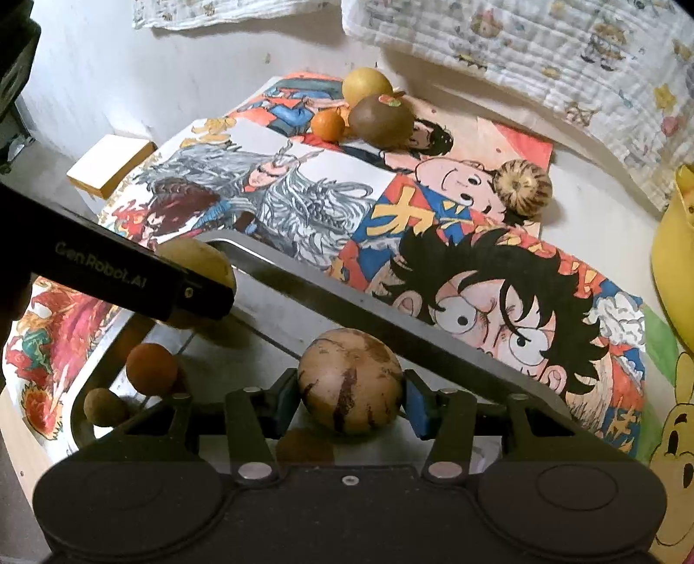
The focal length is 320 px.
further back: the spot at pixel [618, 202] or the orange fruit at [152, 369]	The spot at pixel [618, 202]
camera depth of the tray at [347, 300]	202 millimeters
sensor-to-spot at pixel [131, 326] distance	190 millimeters
